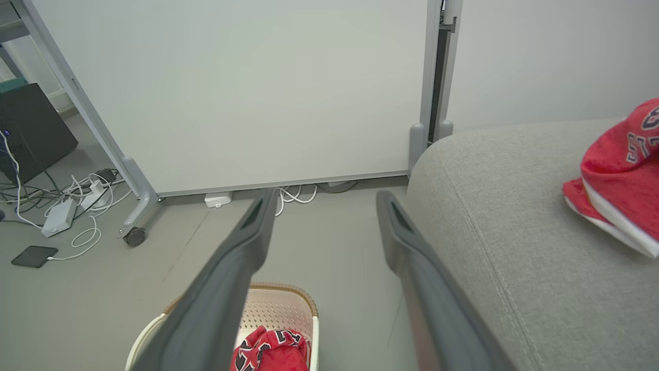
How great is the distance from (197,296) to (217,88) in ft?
2.443

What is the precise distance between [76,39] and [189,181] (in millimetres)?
489

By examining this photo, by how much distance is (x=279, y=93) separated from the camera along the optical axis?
691mm

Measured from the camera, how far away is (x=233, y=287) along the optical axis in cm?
6.8

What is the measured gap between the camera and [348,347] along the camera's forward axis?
511mm

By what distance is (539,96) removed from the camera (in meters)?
0.659

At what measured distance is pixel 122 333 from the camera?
59.2 centimetres

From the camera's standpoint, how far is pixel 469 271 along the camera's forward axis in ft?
0.867

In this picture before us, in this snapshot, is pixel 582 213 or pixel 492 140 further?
pixel 492 140

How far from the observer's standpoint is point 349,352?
0.502 m

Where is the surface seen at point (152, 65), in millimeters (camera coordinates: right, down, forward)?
(-471, -313, 658)

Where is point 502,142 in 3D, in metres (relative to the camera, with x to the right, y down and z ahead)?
(0.270, -0.061, 0.381)

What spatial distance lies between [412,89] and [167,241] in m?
0.898

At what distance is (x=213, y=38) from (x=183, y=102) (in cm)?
21.1

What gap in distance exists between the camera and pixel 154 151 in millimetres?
825

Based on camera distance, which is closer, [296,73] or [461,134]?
[461,134]
